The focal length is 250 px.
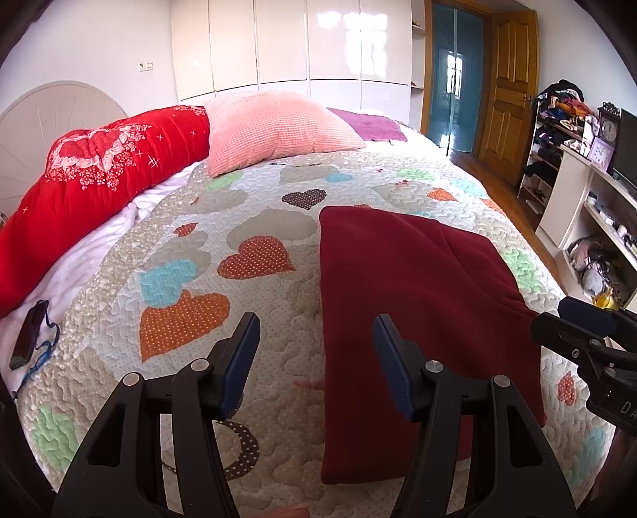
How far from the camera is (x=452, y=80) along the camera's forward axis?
2063 mm

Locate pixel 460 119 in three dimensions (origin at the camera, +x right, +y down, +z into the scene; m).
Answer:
(1.915, -1.867, 2.424)

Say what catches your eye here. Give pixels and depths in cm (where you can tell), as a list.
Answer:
- blue cord (43,359)
- pink pillow (278,127): 52.5 cm
- red bolster (100,179)
- heart-patterned quilt (239,222): 38.0 cm
- dark red garment (417,295): 17.6 cm
- purple cloth (370,125): 79.3 cm

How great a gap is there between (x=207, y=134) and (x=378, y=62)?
5.704 ft

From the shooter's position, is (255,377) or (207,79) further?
(207,79)

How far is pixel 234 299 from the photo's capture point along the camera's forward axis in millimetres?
257

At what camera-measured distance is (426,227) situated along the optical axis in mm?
232

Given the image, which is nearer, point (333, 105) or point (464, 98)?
point (333, 105)

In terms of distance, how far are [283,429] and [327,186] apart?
0.411 metres

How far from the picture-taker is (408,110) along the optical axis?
1.772m

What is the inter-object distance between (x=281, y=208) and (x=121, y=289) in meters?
0.289

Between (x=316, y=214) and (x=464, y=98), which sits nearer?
(x=316, y=214)

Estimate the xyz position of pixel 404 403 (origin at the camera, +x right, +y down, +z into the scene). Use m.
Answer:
(0.031, 0.049, 0.070)

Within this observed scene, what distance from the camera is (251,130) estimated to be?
0.506 m

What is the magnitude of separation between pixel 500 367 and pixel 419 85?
279.1 cm

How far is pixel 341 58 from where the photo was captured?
148.4cm

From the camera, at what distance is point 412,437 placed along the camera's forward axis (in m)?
0.114

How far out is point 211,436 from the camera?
50 millimetres
